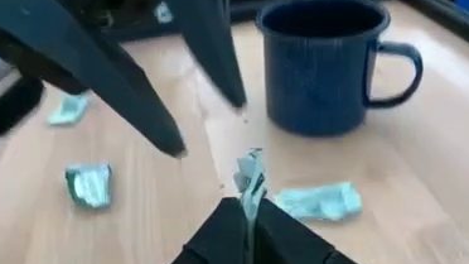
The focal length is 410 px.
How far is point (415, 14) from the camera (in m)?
0.509
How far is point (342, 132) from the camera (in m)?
0.336
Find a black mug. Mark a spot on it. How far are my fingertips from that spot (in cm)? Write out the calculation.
Where the fingertips would meet: pixel (242, 214), depth ≈ 10.9 cm
Black mug: pixel (320, 29), depth ≈ 36.9 cm
Ahead = object depth - fingertip depth = 36.9 - 10.9 = 26.0 cm
Right of the fingertips ≈ 9.6 cm
Down from the fingertips ≈ -12.3 cm
Straight-line distance = √(ahead² + right² + down²) = √(26.0² + 9.6² + (-12.3)²) = 30.3 cm
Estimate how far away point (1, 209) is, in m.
0.312
